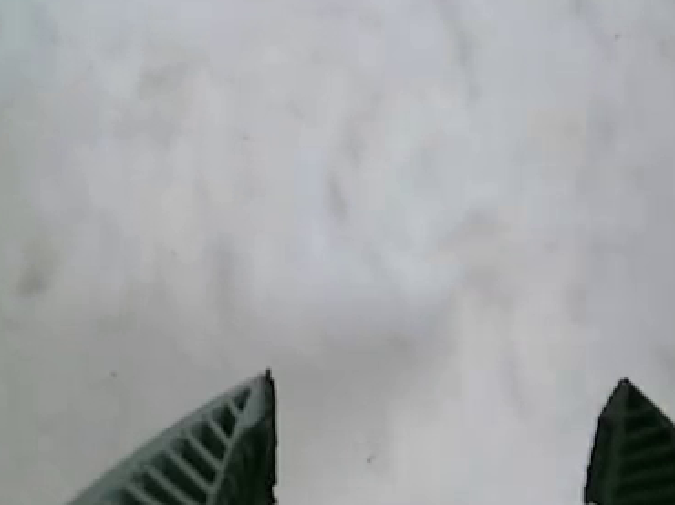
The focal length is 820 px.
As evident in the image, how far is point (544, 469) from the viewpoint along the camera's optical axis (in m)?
0.157

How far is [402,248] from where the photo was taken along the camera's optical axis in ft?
0.551

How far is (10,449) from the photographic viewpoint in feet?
0.579

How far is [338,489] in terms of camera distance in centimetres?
16.3

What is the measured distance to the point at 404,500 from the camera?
16.1cm

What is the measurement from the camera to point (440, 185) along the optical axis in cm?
16.9

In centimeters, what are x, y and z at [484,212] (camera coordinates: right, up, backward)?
(3.0, 0.8, -16.6)

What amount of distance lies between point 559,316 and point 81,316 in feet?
0.329

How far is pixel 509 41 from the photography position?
17.0 centimetres

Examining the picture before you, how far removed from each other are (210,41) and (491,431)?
0.336 feet

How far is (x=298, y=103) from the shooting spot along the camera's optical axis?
17.6cm

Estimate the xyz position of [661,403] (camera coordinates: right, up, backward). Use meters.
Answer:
(0.061, -0.028, -0.156)

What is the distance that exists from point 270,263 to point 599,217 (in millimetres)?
67

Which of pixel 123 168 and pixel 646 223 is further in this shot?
pixel 123 168

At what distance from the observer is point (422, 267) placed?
0.167 meters

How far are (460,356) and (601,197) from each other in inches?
1.64

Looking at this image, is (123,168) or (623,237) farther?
(123,168)

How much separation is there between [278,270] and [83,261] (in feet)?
0.145

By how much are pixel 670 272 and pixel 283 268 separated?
7.6cm

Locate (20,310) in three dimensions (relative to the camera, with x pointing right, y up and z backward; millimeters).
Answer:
(-70, -13, -181)
